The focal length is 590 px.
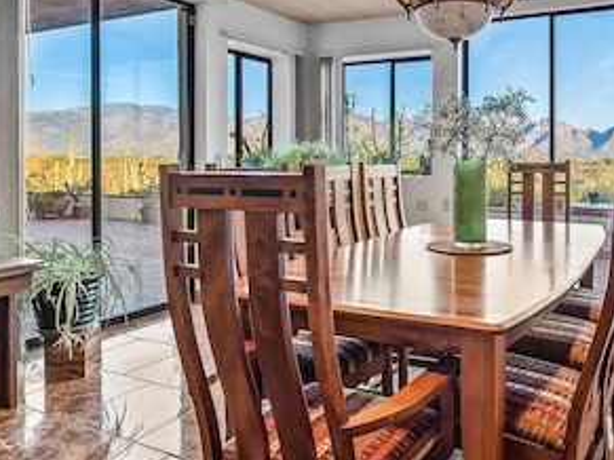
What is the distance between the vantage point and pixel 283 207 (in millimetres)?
1145

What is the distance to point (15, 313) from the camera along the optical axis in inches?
126

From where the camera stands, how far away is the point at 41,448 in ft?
9.00

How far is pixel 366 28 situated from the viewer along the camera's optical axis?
566 cm

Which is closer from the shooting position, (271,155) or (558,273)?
(558,273)

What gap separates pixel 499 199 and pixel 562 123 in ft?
2.95

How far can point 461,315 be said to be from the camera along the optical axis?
4.48 ft

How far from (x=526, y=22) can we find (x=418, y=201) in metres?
1.93

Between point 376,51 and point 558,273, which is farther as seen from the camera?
point 376,51

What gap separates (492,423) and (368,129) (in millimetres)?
4721

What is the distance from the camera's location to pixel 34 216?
162 inches

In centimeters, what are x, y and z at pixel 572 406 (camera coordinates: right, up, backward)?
(67, -44, -143)

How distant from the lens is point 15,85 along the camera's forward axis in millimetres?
3629

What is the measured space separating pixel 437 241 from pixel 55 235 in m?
2.74

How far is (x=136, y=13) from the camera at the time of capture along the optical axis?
15.0 ft

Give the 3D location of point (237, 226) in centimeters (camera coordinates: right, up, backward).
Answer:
(-18, 2, -169)

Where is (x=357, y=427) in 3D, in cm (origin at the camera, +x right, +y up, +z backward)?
(11, -38, -121)

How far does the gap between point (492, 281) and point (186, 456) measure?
1.50 metres

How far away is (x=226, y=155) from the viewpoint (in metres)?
5.24

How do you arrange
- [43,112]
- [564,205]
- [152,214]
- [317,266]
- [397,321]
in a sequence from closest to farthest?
[317,266]
[397,321]
[564,205]
[43,112]
[152,214]

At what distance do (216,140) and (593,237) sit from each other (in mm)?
3337

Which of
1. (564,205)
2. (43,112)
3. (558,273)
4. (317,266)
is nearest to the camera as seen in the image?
(317,266)

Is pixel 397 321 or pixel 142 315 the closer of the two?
pixel 397 321
